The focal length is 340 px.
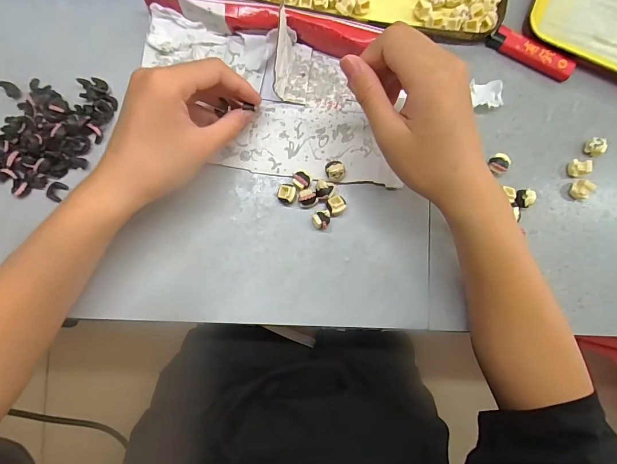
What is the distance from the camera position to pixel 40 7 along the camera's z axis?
299 millimetres

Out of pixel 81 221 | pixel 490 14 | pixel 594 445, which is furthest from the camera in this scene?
pixel 490 14

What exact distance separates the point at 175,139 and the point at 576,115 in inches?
13.67

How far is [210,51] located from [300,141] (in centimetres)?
11.2

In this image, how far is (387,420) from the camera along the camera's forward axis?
316 millimetres

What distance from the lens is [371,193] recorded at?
0.298 m

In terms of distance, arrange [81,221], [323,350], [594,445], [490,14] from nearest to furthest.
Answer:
1. [81,221]
2. [594,445]
3. [490,14]
4. [323,350]

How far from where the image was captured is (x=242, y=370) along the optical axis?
14.36 inches

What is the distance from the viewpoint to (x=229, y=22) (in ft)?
0.923

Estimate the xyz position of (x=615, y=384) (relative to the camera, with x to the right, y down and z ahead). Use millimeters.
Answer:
(915, 453, 1007)

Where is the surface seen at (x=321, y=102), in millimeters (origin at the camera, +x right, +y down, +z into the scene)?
(11, -116, 301)

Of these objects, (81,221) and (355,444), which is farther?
(355,444)

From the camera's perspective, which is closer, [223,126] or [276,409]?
[223,126]

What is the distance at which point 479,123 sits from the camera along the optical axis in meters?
0.309

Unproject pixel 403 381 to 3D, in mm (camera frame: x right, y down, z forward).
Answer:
(95, 151, 340)

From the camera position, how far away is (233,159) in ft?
0.967

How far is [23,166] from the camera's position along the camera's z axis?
27.9 centimetres

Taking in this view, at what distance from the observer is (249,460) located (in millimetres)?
290

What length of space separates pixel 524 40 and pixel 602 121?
0.103 meters

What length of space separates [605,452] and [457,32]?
345mm

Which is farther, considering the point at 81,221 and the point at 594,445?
the point at 594,445

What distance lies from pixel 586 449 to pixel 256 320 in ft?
0.832

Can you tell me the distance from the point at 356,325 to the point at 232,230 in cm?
13.5
